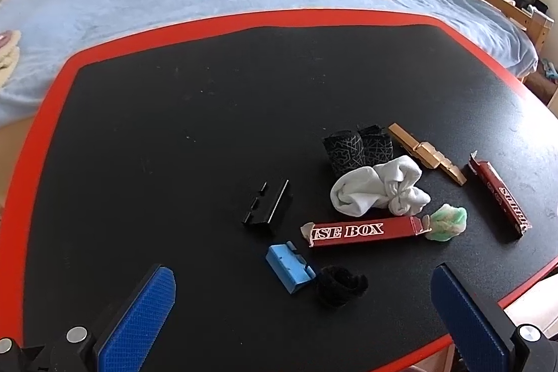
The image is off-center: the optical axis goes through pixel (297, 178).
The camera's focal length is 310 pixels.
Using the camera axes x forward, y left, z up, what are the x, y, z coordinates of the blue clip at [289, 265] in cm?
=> (19.2, 0.9, -5.3)
